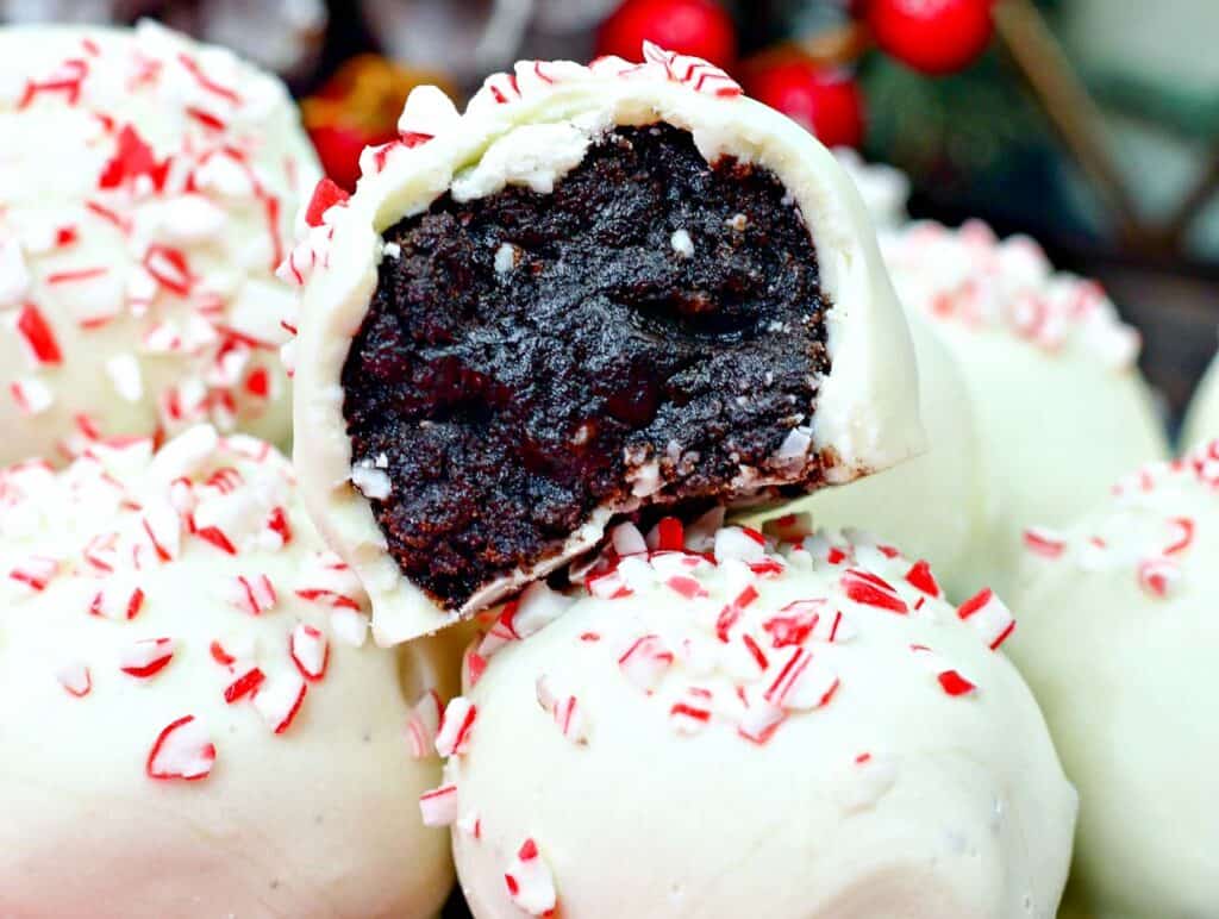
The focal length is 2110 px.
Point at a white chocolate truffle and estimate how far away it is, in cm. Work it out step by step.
Location: (541, 157)
Edges: (297, 343), (871, 236)
Span in the image = √((871 − 297)² + (343 − 236)²) = 584 px
Actual span ≈ 3.1 cm
Depth = focal length × actual span / span in the image = 2110 × 3.1 / 584 = 11.2 cm
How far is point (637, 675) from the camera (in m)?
0.11
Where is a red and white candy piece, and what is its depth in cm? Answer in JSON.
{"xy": [693, 72], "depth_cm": 11.3}
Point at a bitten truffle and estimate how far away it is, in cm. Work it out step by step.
Location: (580, 327)
Edges: (298, 445), (863, 220)
Span in the image = √((863 − 298)² + (445 − 220)²) = 608 px
Actual span ≈ 3.2 cm
Depth = focal length × actual span / span in the image = 2110 × 3.2 / 608 = 11.1 cm
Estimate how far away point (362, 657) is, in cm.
11.9
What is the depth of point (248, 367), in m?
0.14
